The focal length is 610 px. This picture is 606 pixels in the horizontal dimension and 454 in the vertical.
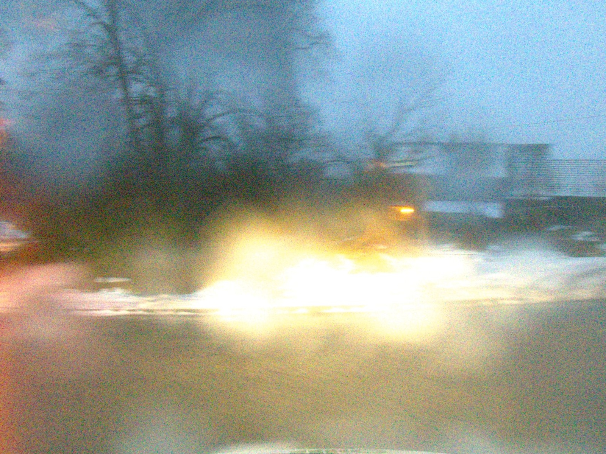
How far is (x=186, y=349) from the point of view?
8.32 m

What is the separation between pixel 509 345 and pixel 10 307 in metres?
12.3

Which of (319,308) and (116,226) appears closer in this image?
(319,308)

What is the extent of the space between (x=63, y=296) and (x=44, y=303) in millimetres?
1673

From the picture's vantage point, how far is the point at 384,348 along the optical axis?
7.69 meters

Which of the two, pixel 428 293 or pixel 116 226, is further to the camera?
pixel 116 226

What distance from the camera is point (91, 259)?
1800 centimetres

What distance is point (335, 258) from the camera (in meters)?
16.2

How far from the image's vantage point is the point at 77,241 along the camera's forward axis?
1803 cm

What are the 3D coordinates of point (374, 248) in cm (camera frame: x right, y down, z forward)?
(193, 55, 1657)

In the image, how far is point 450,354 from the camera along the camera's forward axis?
7.17 meters

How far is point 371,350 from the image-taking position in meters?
7.70

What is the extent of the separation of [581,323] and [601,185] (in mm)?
61622

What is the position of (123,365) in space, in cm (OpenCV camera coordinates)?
(-222, 163, 759)

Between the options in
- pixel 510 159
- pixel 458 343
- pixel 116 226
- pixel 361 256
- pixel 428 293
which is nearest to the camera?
pixel 458 343

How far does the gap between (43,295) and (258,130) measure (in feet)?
45.1

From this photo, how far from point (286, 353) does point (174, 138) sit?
2270 cm

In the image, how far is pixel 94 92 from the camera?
25393 millimetres

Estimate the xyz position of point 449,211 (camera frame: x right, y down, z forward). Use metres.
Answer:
(11.78, -1.21, 49.25)

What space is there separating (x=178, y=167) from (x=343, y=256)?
1247 centimetres

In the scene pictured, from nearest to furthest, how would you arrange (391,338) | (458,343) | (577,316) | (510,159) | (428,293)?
(458,343) < (391,338) < (577,316) < (428,293) < (510,159)

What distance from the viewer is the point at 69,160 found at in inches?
869

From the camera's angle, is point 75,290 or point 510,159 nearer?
point 75,290
